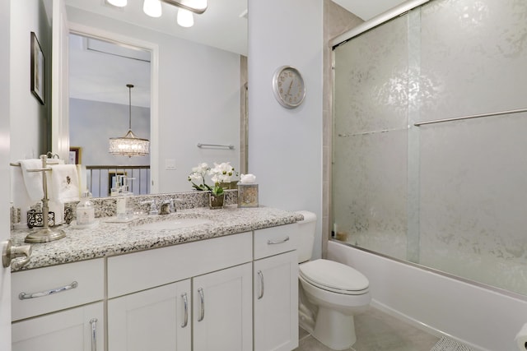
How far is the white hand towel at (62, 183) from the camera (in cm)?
97.9
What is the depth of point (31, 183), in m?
0.846
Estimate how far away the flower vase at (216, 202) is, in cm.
167.4
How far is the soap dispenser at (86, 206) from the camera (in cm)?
114.7
